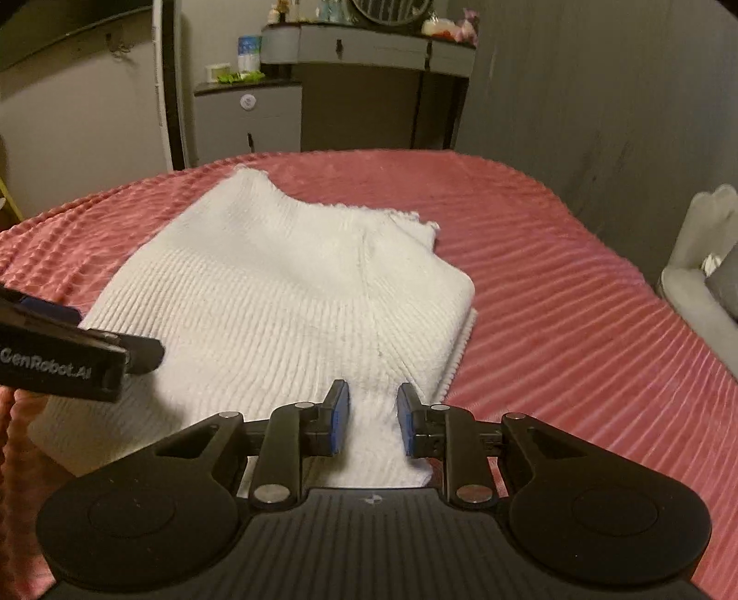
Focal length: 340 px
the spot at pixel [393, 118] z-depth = 158.2 cm.
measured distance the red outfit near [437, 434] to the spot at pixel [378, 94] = Not in frame.
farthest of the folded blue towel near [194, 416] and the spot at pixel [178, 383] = No folded blue towel in this image.
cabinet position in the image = [249, 116]
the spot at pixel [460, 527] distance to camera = 4.7 cm.
